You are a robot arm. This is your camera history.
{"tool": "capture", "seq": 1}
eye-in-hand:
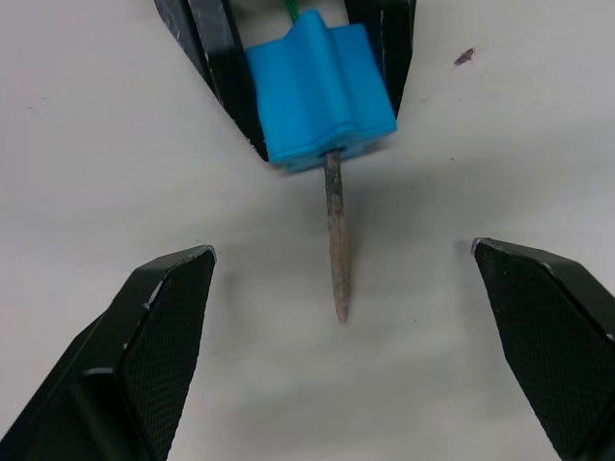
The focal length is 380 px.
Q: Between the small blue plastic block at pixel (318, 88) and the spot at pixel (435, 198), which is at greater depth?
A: The spot at pixel (435, 198).
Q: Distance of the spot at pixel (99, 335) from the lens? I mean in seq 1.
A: Approx. 0.061 m.
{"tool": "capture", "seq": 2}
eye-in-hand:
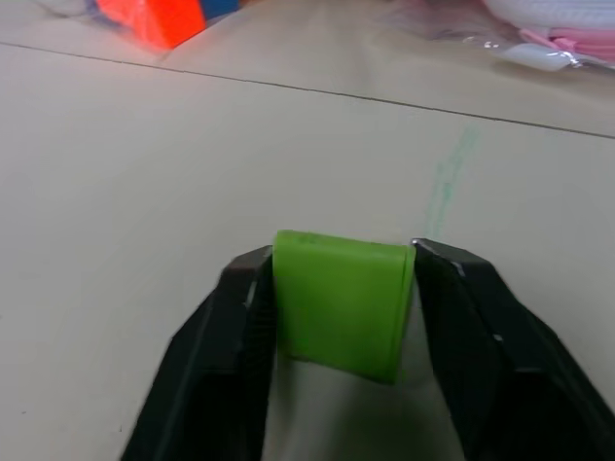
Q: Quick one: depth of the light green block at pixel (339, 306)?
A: Approx. 0.084 m.
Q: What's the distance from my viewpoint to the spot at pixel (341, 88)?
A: Approx. 0.167 m.
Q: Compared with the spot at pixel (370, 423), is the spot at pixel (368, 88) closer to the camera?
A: No.
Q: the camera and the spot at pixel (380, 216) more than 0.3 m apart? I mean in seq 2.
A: No.
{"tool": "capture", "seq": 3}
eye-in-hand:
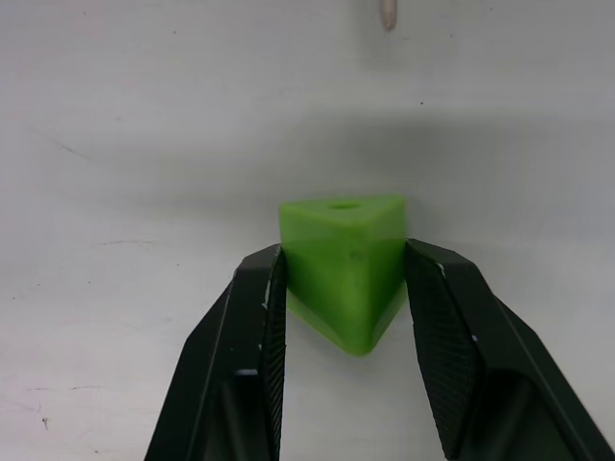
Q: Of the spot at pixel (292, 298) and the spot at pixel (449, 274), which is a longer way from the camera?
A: The spot at pixel (292, 298).
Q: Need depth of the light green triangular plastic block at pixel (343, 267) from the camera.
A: Approx. 0.080 m.
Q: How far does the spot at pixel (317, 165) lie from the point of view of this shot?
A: Approx. 0.096 m.
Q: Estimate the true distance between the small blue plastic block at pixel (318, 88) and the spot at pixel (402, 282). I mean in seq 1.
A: Approx. 0.058 m.
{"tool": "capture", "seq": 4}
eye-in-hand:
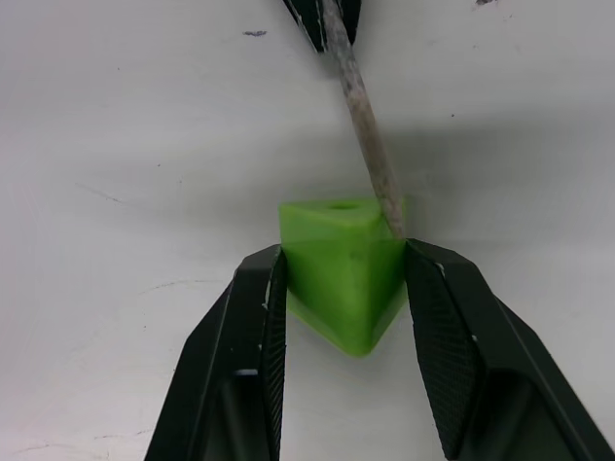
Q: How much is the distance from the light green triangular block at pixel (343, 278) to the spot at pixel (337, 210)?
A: Approx. 0.015 m.
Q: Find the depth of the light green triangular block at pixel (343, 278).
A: Approx. 0.080 m.
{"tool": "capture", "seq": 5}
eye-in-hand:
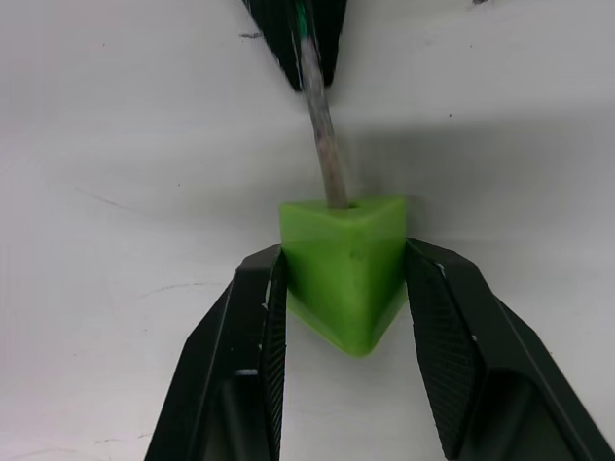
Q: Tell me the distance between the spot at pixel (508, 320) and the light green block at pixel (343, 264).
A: Approx. 0.031 m.
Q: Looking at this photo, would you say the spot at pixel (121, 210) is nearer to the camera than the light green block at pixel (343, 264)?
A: No.
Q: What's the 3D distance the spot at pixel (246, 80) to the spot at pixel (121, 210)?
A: Approx. 0.052 m.
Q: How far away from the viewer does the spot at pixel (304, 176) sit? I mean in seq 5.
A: Approx. 0.099 m.
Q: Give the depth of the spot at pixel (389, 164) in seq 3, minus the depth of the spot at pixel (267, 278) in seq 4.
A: 0.022 m.
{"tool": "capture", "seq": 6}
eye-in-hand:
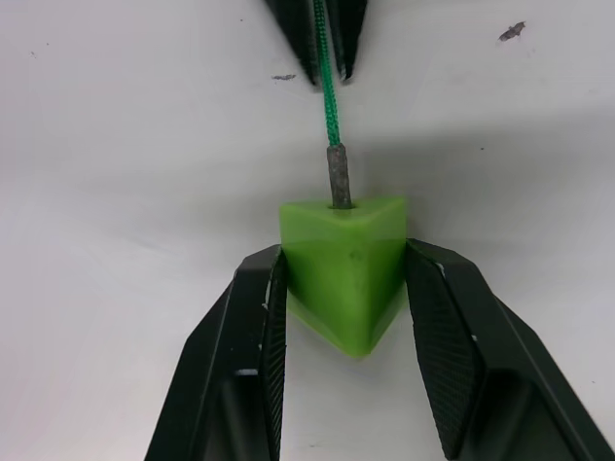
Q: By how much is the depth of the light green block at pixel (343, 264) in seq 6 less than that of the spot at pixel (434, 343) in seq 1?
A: 0.032 m.
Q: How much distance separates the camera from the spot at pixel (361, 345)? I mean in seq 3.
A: Approx. 0.086 m.
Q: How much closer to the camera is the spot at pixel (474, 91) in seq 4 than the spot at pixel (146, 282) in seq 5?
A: 0.024 m.
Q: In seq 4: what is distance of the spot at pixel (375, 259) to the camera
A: Approx. 0.081 m.
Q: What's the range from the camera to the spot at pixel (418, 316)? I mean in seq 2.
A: Approx. 0.099 m.
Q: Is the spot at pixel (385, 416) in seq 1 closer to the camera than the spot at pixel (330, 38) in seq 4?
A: No.
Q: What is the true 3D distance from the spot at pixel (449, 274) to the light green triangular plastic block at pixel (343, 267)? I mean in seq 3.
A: Approx. 0.021 m.
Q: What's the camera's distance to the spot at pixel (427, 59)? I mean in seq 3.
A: Approx. 0.088 m.
